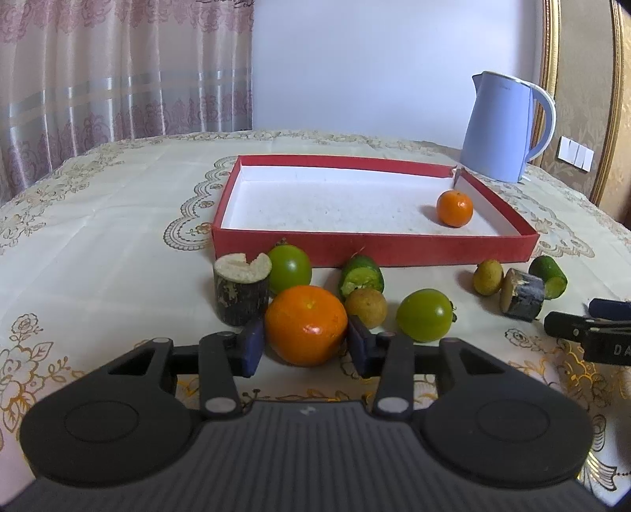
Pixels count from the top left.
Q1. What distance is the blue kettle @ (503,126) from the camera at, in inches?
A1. 17.9 inches.

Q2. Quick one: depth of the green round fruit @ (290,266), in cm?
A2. 18.1 centimetres.

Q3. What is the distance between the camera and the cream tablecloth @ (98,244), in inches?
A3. 9.0 inches.

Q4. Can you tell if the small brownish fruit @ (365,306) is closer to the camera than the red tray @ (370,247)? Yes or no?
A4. Yes.

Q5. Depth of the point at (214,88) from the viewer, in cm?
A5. 104.6 centimetres.

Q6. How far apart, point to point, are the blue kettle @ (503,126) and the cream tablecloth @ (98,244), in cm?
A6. 67.5 centimetres.

